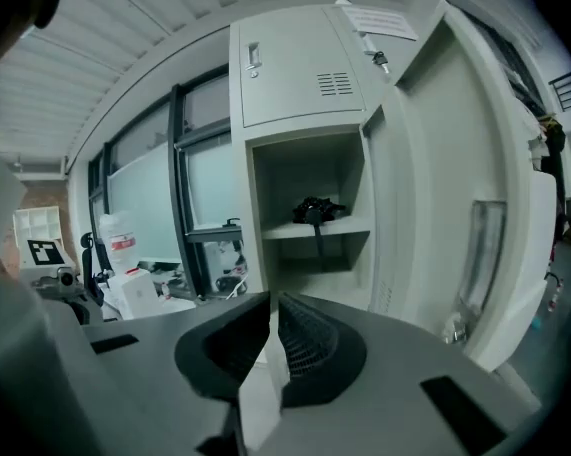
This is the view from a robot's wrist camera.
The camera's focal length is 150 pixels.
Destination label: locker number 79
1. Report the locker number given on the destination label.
The destination is locker number 79.
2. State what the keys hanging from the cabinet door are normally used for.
They are used for locking and unlocking the door.
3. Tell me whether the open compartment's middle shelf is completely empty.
No, it isn't.
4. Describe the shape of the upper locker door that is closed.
Roughly rectangular
5. Estimate depth: the spot at (317, 212). Give it in mm. Number only.
311
